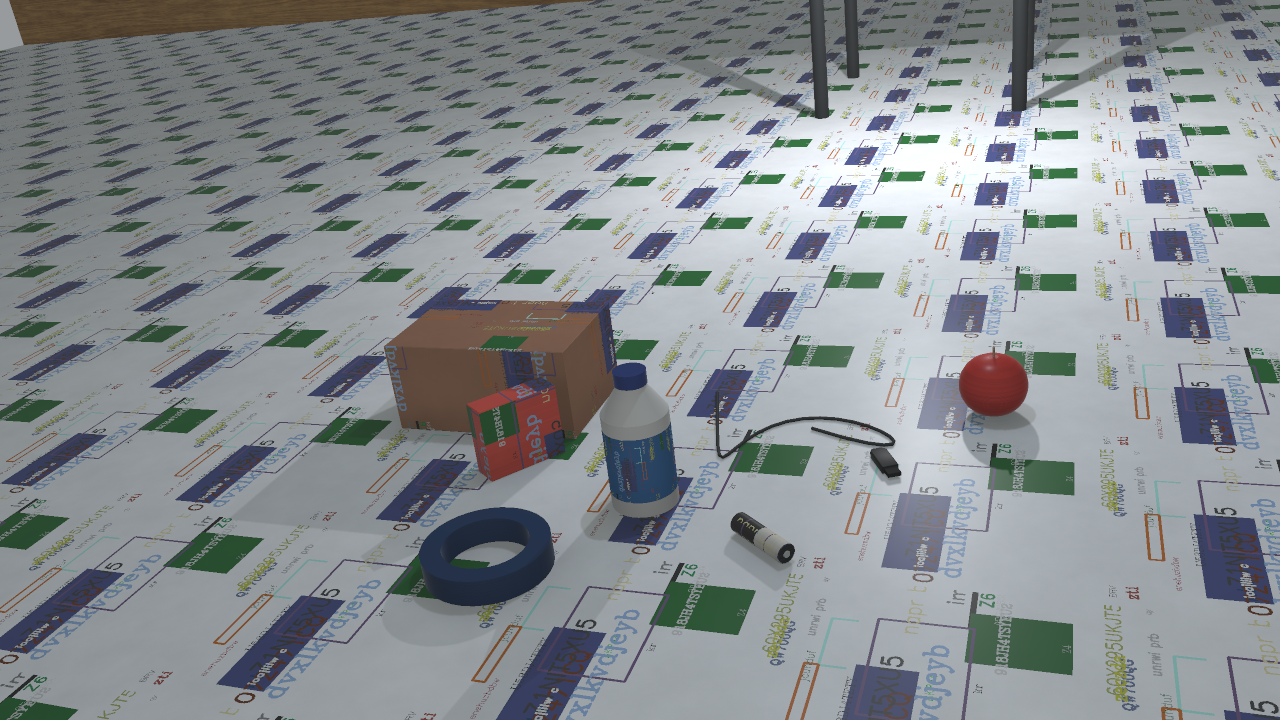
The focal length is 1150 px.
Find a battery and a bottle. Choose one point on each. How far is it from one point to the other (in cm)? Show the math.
Battery: pixel (762, 538), depth ~ 95.2 cm
Bottle: pixel (638, 445), depth ~ 100.2 cm
Gap across the image ~ 12.6 cm
Depth gap = 100.2 - 95.2 = 5.0 cm
Straight-line distance = sqrt(gap across the image**2 + depth gap**2) = sqrt(12.6**2 + 5.0**2) = 13.6 cm
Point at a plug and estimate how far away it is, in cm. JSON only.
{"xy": [885, 462], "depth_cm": 105.6}
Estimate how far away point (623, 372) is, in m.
1.003
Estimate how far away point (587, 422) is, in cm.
121.2
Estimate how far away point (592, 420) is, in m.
1.220
